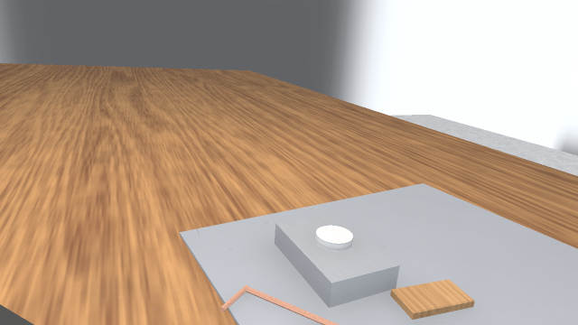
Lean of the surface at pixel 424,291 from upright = 90 deg
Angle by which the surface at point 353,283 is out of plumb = 0 deg
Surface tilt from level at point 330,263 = 0 deg
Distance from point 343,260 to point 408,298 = 2 in
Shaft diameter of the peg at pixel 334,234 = 1 in
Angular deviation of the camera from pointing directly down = 72 deg
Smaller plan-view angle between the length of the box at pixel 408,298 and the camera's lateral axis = 19 deg
